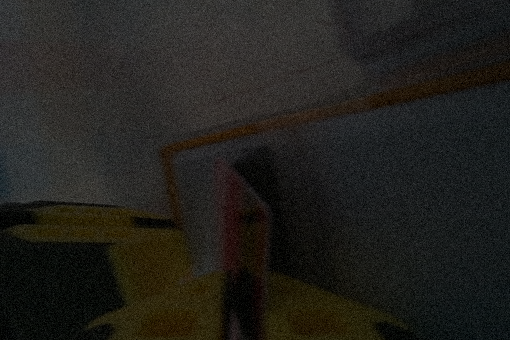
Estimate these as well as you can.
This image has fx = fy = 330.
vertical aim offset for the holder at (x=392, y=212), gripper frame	2.6 cm up
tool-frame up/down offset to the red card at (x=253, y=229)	2.1 cm up
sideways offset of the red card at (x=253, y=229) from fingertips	0.3 cm to the right
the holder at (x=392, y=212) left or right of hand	right
